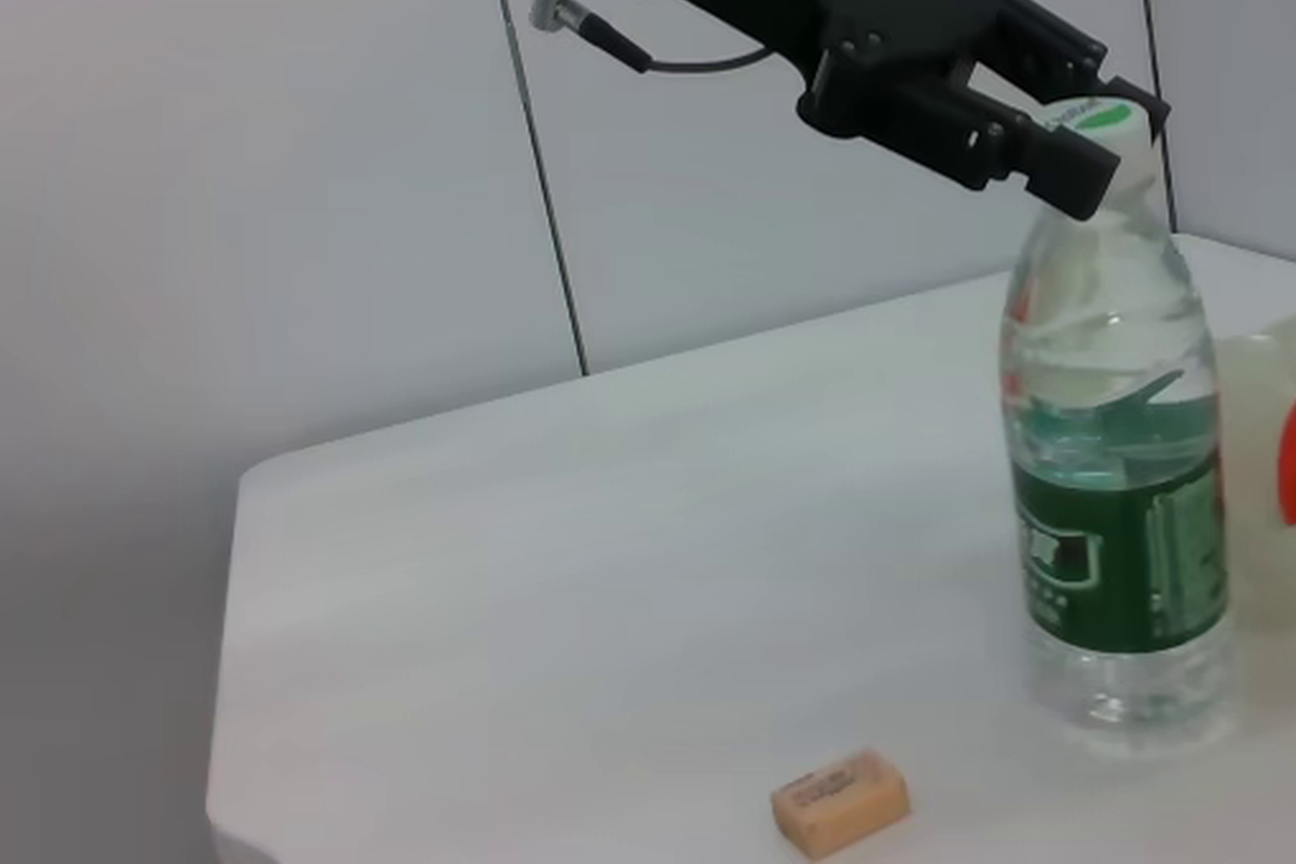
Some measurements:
Prompt: From the camera's view, compared with the bottle, is the tan eraser right or left?
Response: Left.

Prompt: Would you say the bottle is narrower than 0.12 meters? Yes or no?
Response: Yes.

Prompt: Which direction, right or left, gets the tan eraser over to the cap at pixel x=1114, y=125?
Response: Right.

Prompt: To reach the cap at pixel x=1114, y=125 in this image, which way should the tan eraser go vertically?
Response: Up.

Prompt: For the cap at pixel x=1114, y=125 to reach the bottle, which vertical direction in the image does it need to move?
Response: Down.

